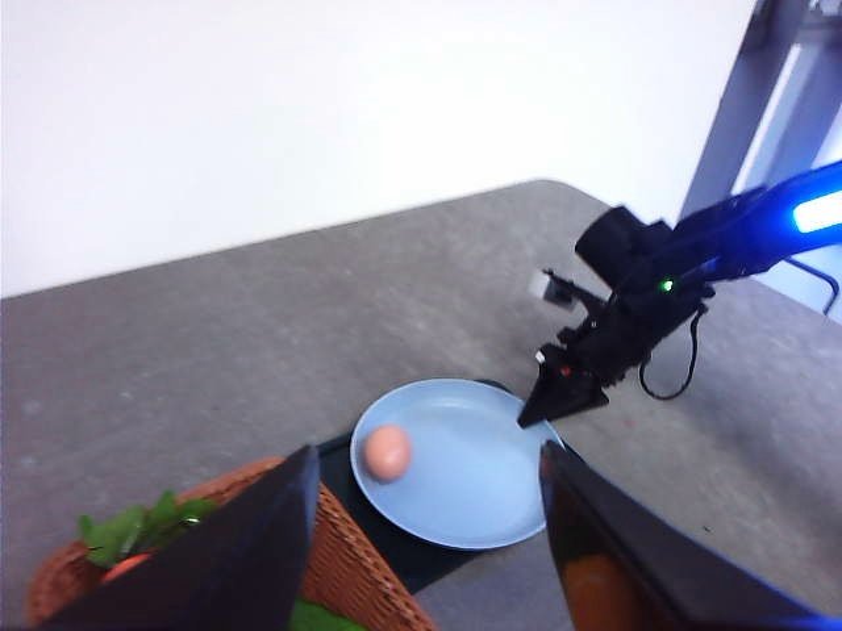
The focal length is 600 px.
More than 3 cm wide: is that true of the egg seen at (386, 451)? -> Yes.
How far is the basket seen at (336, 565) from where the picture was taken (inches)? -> 17.0 in.
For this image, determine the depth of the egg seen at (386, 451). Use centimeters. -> 53.4 cm.
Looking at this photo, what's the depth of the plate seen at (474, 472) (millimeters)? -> 565 mm.
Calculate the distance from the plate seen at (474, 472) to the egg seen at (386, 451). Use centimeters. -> 9.1 cm.
